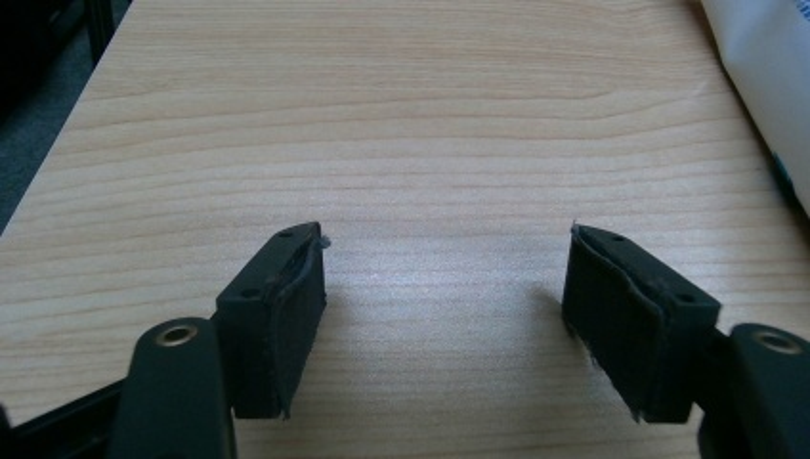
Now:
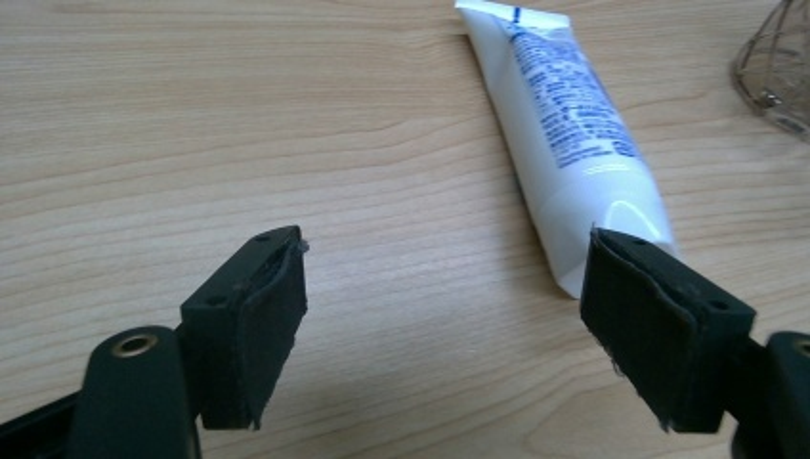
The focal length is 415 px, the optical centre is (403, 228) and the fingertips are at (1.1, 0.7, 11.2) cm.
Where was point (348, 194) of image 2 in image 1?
[547, 168]
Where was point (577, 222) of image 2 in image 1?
out of view
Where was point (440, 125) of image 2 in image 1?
[660, 99]
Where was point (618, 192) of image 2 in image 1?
out of view
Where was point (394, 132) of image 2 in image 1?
[602, 103]
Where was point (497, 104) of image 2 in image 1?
[739, 80]
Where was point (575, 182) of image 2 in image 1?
out of view
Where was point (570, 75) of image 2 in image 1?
out of view
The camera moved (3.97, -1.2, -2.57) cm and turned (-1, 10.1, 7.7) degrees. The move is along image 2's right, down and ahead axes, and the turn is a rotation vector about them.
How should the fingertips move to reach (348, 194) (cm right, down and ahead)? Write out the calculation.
Same point in image 1: (547, 168)
Lens distortion: small
Without the rotation = (547, 168) rotated by (1, -10.1, -7.7) degrees = (460, 150)
Parallax in x = 460 − 348 = 112 px
Pixels from centre = 460 − 403 = 57 px
Depth = (focal length × move right − pixels from centre × move ahead) / parallax = (415 × 3.97 − 57 × (-2.57)) / 112 = (1647.55 − (-146.49)) / 112 = 1794.04 / 112 = 16.0 cm
Right of the camera = (x − centre x) × depth / focal length = (348 − 403) × 16.0 / 415 = -2.1 cm
Down from the camera = (y − centre y) × depth / focal length = (194 − 228) × 16.0 / 415 = -1.3 cm
From the fingertips = (right, down, depth) − fingertips = (-2.1, -1.3, 16.0) − (1.1, 0.7, 11.2) = (-3.2, -2.0, 4.8) cm
Between the fingers? no
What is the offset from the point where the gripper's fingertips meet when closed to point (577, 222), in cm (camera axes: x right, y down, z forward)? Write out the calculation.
Same point in image 1: out of view, so can't triangulate
Depth ≈ 12.2 cm
Right of the camera = (x − centre x) × depth / focal length = (577 − 403) × 12.2 / 415 = 5.1 cm
Down from the camera = (y − centre y) × depth / focal length = (222 − 228) × 12.2 / 415 = -0.2 cm
From the fingertips = (right, down, depth) − fingertips = (5.1, -0.2, 12.2) − (1.1, 0.7, 11.2) = (4.0, -0.9, 1.0) cm
Between the fingers? maybe
